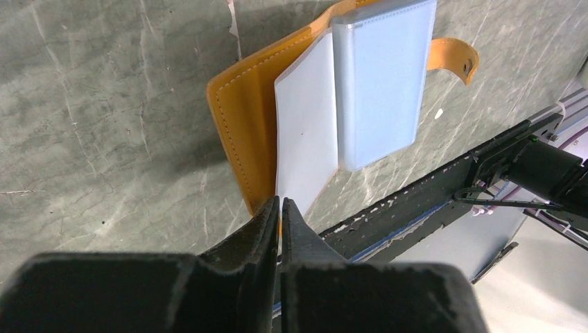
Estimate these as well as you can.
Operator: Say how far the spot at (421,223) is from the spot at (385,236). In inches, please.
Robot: 2.3
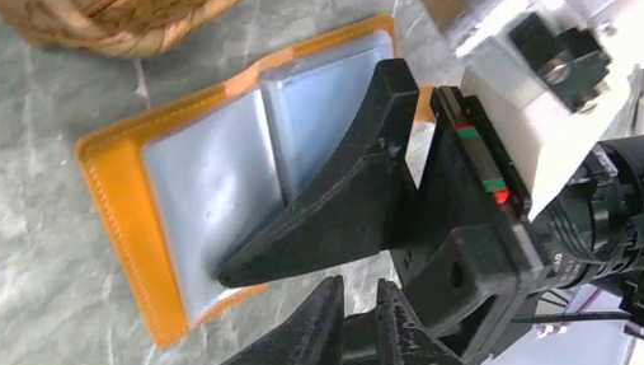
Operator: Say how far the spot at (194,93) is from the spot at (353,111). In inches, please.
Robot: 3.1
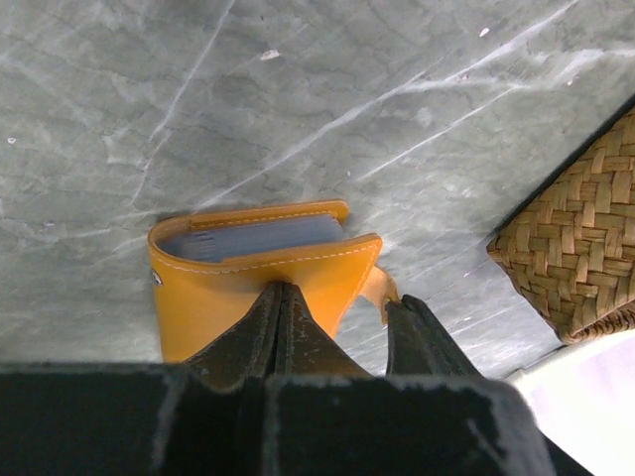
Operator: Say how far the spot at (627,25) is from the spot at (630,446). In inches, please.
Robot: 31.7
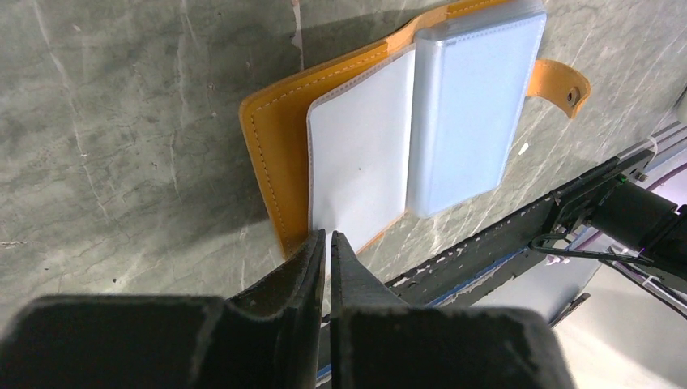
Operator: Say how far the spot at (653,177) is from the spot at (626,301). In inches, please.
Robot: 20.3
